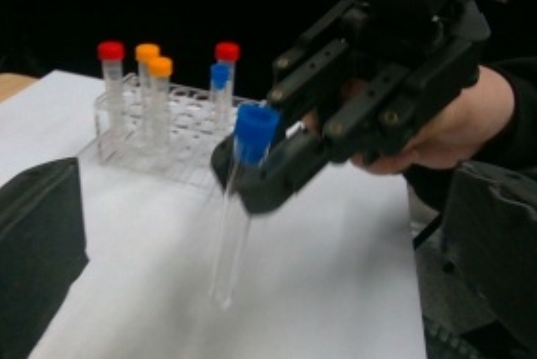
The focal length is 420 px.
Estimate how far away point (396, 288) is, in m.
0.338
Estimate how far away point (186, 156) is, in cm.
45.0
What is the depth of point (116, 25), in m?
1.165
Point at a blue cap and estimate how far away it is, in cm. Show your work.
Position in the image: (256, 118)
Edge pixels: (245, 161), (261, 106)
Apparent size = sqrt((261 - 245)^2 + (161 - 106)^2) = 57 px
Physical size: about 2.3 cm
Depth = focal length * physical size / apparent size = 420 * 2.3 / 57 = 16.9 cm
